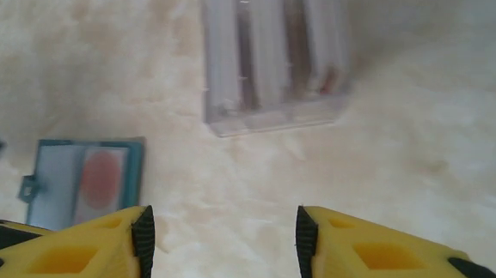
### To get my fingers lined up with the credit cards located at (272, 40), which way and how far do I move sideways, in cm?
In the left-right direction, the credit cards located at (272, 40) is displaced from the claw by 2.7 centimetres right.

### how far in front of the tool tip is the credit cards located at (272, 40), along the approach
[cm]
The gripper's remaining advance to be level with the credit cards located at (272, 40) is 11.5 centimetres.

### In the eye-in-hand camera, how far vertically is the credit cards located at (272, 40) from the gripper's approach line, in cm?
In the wrist view, the vertical jog that puts the tool tip in line with the credit cards located at (272, 40) is 1.8 centimetres up.

